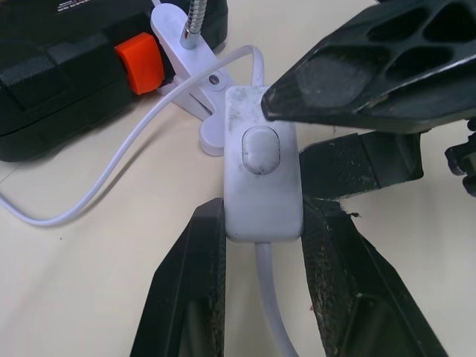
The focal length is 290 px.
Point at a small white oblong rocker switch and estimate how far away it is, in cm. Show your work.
Pixel: (259, 170)
Edges: (224, 163), (298, 163)
Size in pixels = 298 − 224 = 74 px
Physical size ≈ 2.2 cm
Distance from the camera = focal length × physical size / size in pixels = 290 × 2.2 / 74 = 8.6 cm
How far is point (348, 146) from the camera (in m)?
0.14
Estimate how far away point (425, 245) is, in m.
0.17
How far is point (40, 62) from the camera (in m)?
0.17
